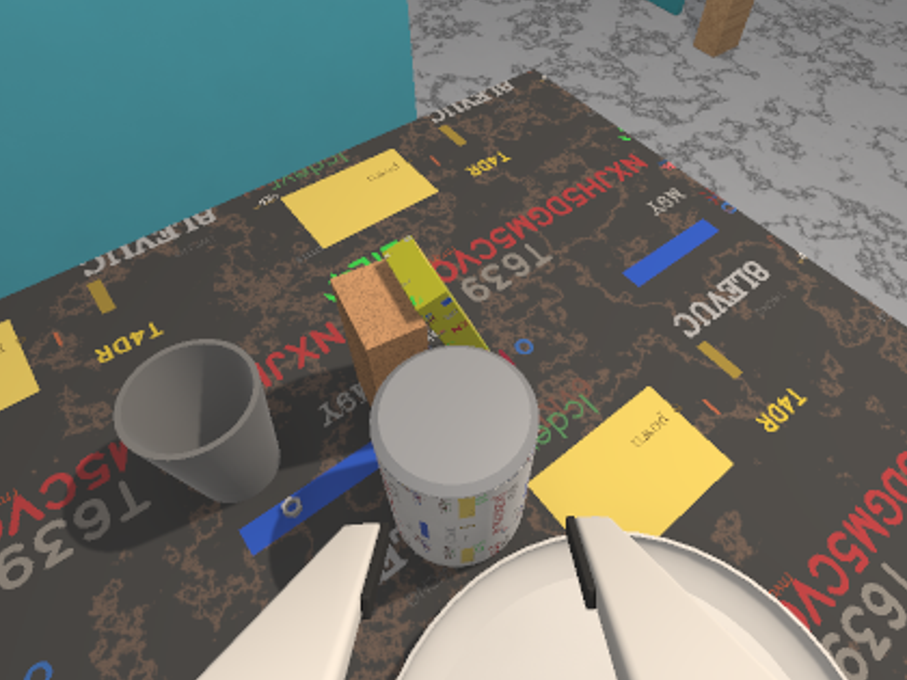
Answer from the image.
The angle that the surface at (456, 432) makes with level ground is 0 deg.
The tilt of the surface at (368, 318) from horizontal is 1 deg.
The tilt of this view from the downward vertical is 34 deg.
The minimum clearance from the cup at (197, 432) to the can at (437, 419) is 6.1 cm.
